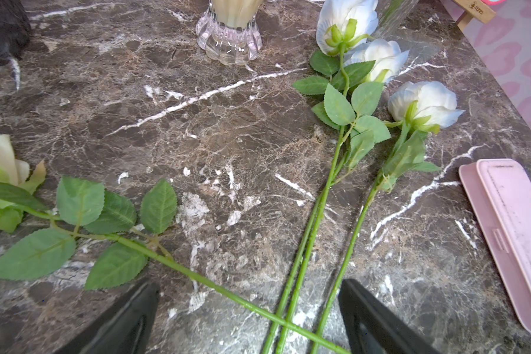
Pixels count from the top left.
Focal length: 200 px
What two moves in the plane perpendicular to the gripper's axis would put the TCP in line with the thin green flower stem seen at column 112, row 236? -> 12.0cm left / 3.5cm down.
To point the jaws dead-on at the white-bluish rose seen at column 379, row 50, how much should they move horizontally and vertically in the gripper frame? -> 17.1cm right / 10.9cm up.
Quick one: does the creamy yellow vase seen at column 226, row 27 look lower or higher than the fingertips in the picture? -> Higher.
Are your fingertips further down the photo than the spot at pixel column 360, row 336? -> No.
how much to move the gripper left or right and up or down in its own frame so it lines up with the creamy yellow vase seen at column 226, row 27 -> 2.7cm left / 13.2cm up.
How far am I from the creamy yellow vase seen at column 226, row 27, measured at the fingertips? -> 27.0cm.
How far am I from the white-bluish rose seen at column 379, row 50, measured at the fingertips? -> 31.1cm.
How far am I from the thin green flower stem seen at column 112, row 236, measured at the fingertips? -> 14.4cm.
